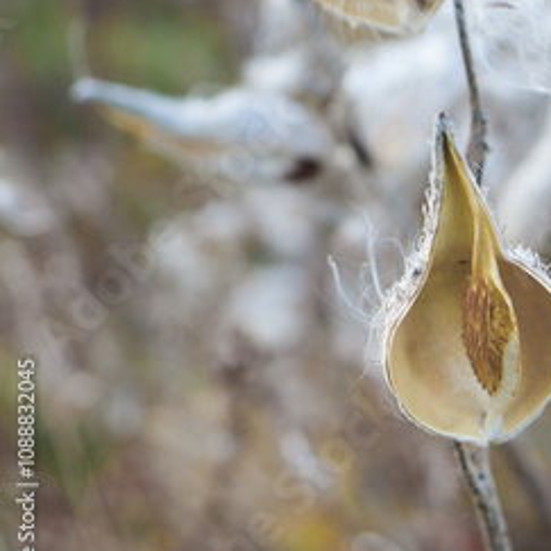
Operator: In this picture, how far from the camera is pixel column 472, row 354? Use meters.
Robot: 0.411m
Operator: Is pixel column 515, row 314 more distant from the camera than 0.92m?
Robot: No
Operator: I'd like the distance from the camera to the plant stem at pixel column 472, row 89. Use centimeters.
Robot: 42.2cm
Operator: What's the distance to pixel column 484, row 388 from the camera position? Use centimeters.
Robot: 41.1cm
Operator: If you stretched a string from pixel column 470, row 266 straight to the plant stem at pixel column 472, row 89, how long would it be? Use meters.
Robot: 0.048m
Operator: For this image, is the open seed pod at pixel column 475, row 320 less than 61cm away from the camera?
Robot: Yes
